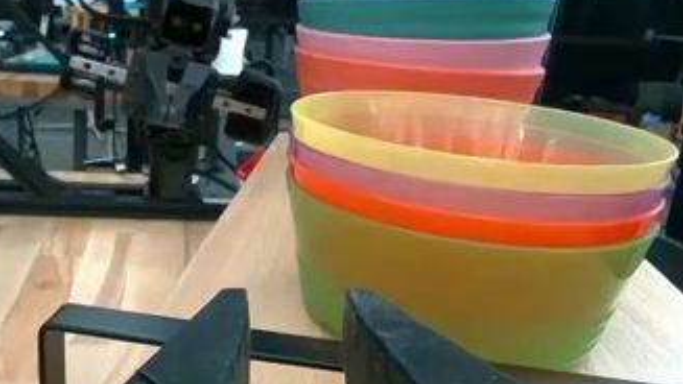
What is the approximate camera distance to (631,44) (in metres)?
5.53

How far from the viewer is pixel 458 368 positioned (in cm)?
8.0

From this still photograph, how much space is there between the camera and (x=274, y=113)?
0.58 metres

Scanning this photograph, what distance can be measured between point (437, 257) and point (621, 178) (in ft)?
0.17

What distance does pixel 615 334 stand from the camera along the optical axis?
25.2 cm

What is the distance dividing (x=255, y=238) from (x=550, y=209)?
15.0 centimetres

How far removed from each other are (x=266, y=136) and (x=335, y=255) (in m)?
0.40

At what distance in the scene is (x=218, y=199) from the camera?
2.484 ft

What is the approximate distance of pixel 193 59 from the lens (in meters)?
0.56

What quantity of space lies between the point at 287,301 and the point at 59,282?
0.39m

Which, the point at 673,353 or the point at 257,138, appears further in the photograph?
the point at 257,138

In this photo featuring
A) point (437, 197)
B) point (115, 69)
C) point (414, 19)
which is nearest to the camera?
point (437, 197)

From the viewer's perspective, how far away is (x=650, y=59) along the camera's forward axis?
18.335ft

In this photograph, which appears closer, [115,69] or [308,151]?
[308,151]

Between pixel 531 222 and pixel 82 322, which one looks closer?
pixel 82 322

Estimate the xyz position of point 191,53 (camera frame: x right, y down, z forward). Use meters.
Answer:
(-0.128, -0.117, 0.568)

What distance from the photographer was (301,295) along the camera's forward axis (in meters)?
0.23

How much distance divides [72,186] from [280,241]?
535 millimetres

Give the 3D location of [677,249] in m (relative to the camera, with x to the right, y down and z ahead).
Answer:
(1.679, 0.296, 3.697)

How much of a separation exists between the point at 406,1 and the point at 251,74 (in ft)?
0.82

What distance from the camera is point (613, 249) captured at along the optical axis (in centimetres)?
19.3

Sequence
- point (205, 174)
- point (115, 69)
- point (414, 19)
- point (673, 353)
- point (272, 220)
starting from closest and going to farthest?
point (673, 353), point (272, 220), point (414, 19), point (115, 69), point (205, 174)

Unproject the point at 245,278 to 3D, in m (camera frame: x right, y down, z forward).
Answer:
(-0.037, 0.033, 0.254)
